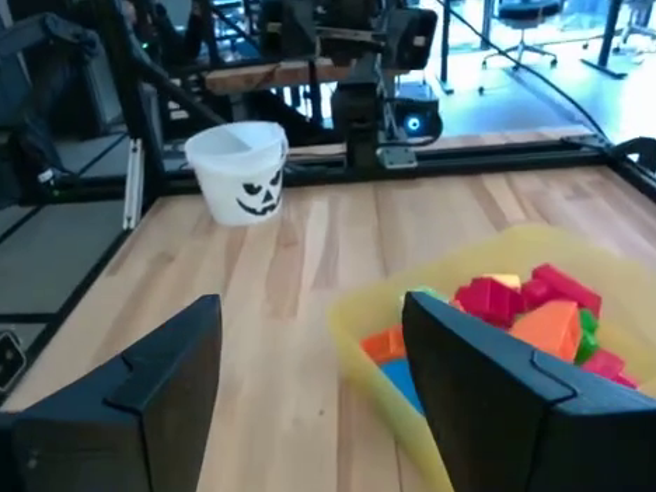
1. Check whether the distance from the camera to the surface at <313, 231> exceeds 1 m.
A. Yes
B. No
B
